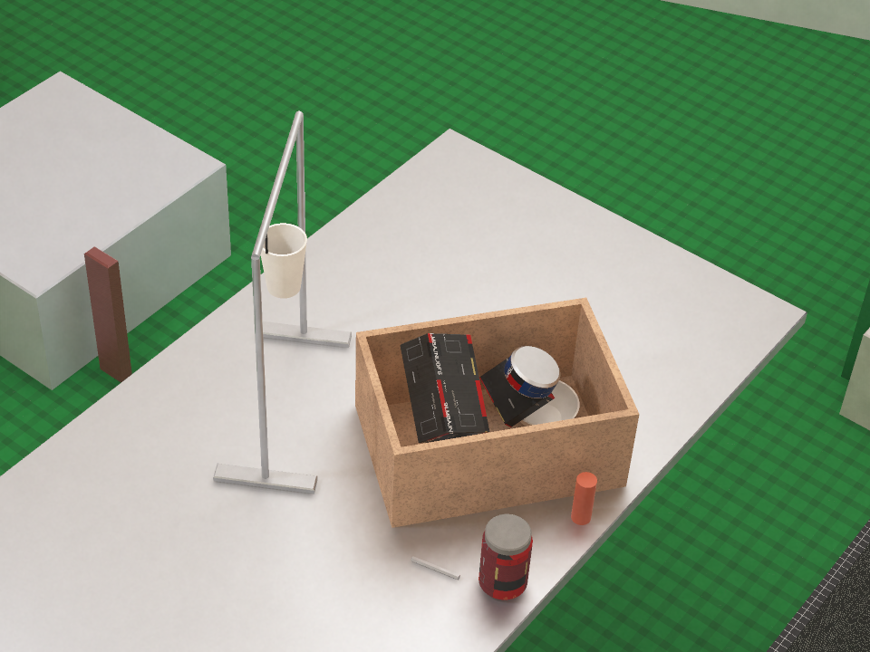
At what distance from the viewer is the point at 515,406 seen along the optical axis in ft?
8.99

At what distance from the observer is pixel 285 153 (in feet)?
8.27

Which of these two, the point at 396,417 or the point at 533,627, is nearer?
the point at 396,417

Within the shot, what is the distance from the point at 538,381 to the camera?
2.67m

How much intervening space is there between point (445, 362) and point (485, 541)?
11.00 inches

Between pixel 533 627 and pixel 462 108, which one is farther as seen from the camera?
pixel 462 108

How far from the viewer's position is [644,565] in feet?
12.06

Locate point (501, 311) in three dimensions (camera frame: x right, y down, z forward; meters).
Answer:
(0.106, -0.022, 2.750)

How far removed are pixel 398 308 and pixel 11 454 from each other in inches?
49.22

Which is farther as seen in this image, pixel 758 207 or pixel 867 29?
pixel 867 29

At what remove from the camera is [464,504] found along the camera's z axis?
265.2cm

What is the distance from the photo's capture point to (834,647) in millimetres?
2628

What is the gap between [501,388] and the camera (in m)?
2.76

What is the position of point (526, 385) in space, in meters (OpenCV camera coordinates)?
(0.142, 0.092, 2.673)

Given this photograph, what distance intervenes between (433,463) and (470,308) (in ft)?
1.63

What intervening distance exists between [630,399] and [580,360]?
0.21 meters

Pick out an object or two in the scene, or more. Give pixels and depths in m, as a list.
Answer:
- can [532,372]: 2.683 m

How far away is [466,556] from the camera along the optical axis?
2.61 meters
